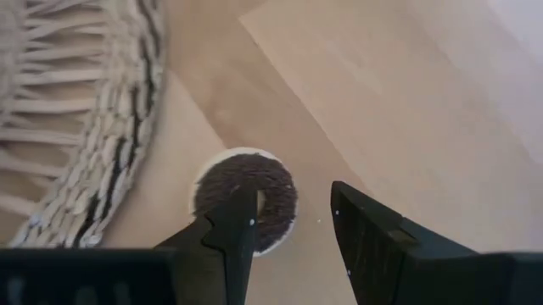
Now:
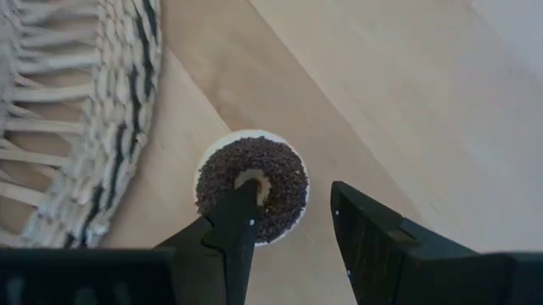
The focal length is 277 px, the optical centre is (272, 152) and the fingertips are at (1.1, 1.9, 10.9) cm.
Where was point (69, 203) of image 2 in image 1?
[62, 214]
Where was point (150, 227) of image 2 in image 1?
[144, 236]
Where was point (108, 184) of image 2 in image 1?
[104, 195]
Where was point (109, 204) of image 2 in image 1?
[104, 215]
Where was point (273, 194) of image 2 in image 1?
[266, 206]
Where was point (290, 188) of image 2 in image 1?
[282, 201]
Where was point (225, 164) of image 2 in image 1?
[221, 177]
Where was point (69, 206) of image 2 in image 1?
[63, 216]
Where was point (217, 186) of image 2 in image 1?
[214, 197]
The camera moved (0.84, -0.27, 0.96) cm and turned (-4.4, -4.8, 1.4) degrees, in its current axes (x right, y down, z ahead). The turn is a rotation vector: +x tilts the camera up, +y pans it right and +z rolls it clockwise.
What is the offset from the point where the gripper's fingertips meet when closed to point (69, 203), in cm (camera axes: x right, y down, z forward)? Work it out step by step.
In image 1: (62, 214)
Lens distortion: small
Corrected for the turn = (62, 214) rotated by (4.4, 4.8, -1.4) degrees = (100, 194)
Parallax in x = 100 - 69 = 31 px
Pixels from centre = 100 - 272 = -172 px
Depth = (focal length × move right - pixels from centre × move ahead) / parallax = (277 × 0.84 - (-172) × 0.96) / 31 = (232.68 - (-165.12)) / 31 = 397.8 / 31 = 12.8 cm
Right of the camera = (x - centre x) × depth / focal length = (69 - 272) × 12.8 / 277 = -9.4 cm
Down from the camera = (y - centre y) × depth / focal length = (203 - 152) × 12.8 / 277 = 2.4 cm
From the fingertips = (right, down, depth) - fingertips = (-9.4, 2.4, 12.8) - (1.1, 1.9, 10.9) = (-10.5, 0.5, 1.9) cm
Would closing now pinch that exact spot? no
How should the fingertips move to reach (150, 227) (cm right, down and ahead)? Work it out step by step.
In image 1: (144, 236)
Lens distortion: small
Corrected for the turn = (144, 236) rotated by (4.4, 4.8, -1.4) degrees = (175, 214)
Parallax in x = 175 - 150 = 25 px
Pixels from centre = 175 - 272 = -97 px
Depth = (focal length × move right - pixels from centre × move ahead) / parallax = (277 × 0.84 - (-97) × 0.96) / 25 = (232.68 - (-93.12)) / 25 = 325.8 / 25 = 13.0 cm
Right of the camera = (x - centre x) × depth / focal length = (150 - 272) × 13.0 / 277 = -5.7 cm
Down from the camera = (y - centre y) × depth / focal length = (227 - 152) × 13.0 / 277 = 3.5 cm
From the fingertips = (right, down, depth) - fingertips = (-5.7, 3.5, 13.0) - (1.1, 1.9, 10.9) = (-6.8, 1.6, 2.1) cm
Would closing now pinch that exact spot? no
